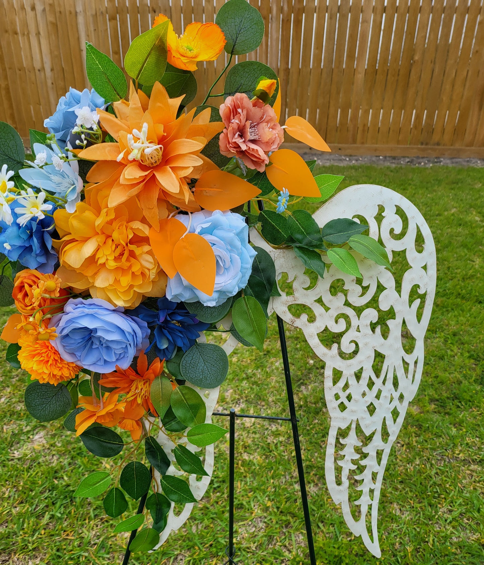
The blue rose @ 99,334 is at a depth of 0.691 meters.
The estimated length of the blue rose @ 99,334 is 0.115 meters.
